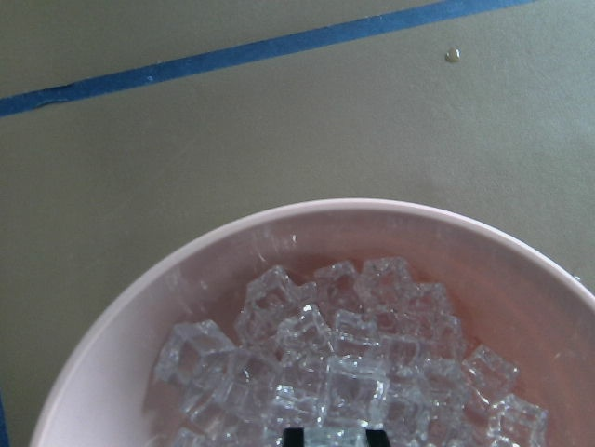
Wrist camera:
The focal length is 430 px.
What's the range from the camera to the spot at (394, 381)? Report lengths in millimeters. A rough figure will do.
182
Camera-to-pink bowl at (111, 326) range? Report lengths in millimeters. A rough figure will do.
133
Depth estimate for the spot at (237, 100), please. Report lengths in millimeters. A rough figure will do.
234
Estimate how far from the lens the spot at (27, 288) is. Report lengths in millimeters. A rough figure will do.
230
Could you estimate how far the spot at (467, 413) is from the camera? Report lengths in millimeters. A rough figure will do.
184
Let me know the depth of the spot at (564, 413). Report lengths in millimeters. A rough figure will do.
173
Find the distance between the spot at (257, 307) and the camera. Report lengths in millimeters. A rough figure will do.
188
